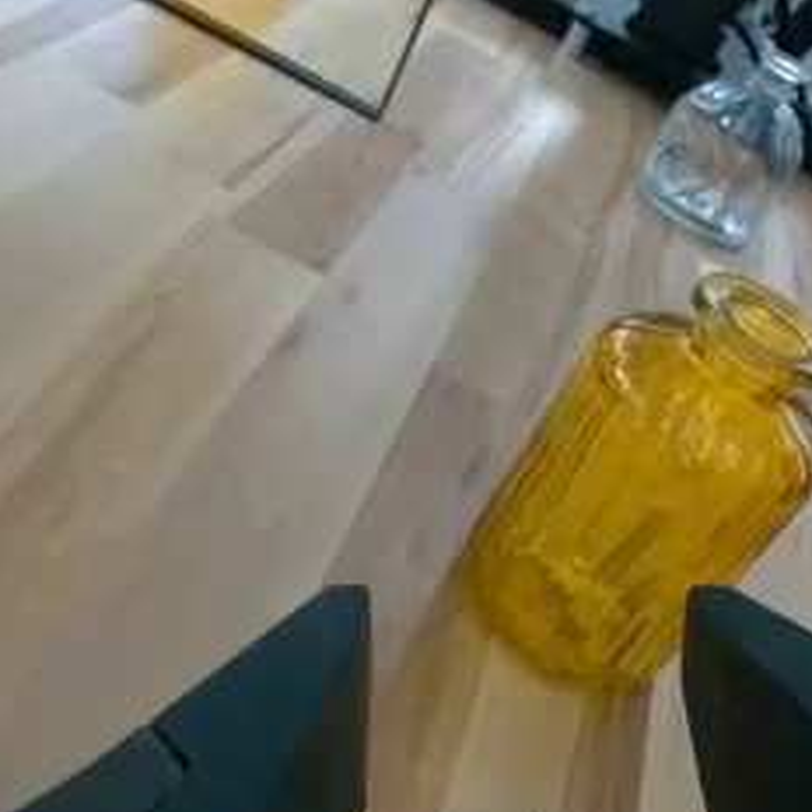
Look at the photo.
Should a person facing the camera turn left to look at the amber vase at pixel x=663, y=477?
Answer: yes
Would the amber vase get closer to the centre if the camera's view shifted left?
Answer: no
